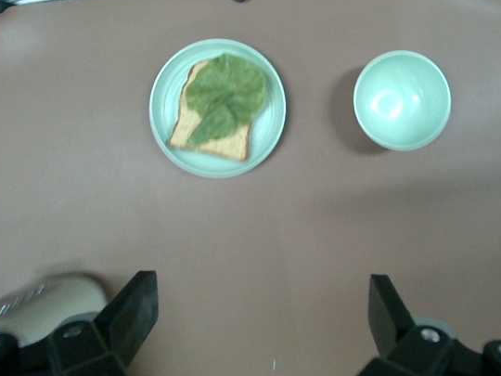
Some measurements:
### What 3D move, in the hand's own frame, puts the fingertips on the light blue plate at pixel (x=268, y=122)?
left: 1.8 cm, up: 8.3 cm, forward: 38.5 cm

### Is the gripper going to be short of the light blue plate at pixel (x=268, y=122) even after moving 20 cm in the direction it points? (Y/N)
Y

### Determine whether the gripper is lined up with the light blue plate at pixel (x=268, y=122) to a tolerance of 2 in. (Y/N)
N

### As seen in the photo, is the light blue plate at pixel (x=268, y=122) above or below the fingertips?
above

